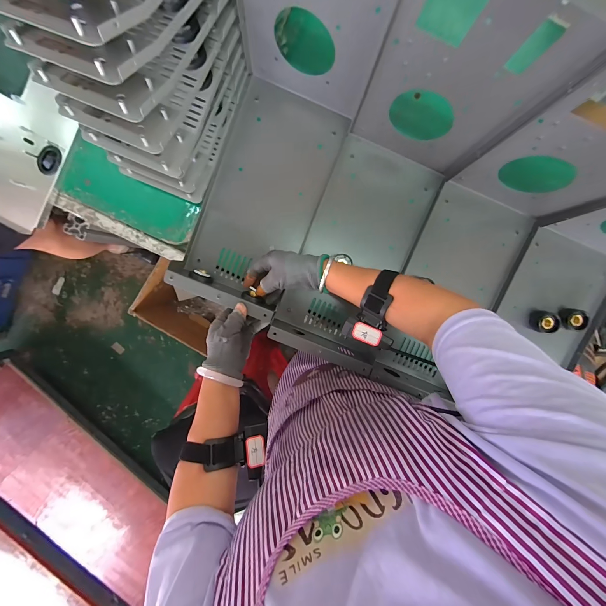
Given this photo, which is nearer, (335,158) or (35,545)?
(335,158)

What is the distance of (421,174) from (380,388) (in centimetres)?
36.9

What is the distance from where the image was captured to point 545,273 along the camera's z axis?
0.496 meters

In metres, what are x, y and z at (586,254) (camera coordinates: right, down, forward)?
(0.494, -0.085, 0.479)

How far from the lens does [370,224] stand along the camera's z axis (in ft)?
1.604

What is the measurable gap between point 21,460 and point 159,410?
1.847 ft

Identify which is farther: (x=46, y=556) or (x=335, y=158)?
(x=46, y=556)

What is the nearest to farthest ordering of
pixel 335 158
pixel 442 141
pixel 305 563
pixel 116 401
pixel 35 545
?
pixel 305 563
pixel 442 141
pixel 335 158
pixel 35 545
pixel 116 401

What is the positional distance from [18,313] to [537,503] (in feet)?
5.889

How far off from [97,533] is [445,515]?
5.481ft

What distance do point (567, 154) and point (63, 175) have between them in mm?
732

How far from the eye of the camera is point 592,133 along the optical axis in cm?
29.5

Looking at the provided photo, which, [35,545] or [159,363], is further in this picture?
[159,363]

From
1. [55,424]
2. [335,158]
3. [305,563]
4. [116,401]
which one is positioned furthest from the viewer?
[116,401]

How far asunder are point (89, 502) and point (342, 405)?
1.456 meters

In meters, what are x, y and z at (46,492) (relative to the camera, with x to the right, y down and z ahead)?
(-1.092, 0.807, 1.171)

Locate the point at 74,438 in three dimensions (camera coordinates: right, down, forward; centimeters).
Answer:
(-95.2, 56.3, 114.5)

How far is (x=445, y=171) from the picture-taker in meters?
0.467

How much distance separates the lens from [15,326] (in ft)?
4.101

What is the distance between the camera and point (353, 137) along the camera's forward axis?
463 millimetres

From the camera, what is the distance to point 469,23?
9.94 inches

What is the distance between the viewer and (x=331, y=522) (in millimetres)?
226

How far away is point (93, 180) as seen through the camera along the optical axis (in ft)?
1.560
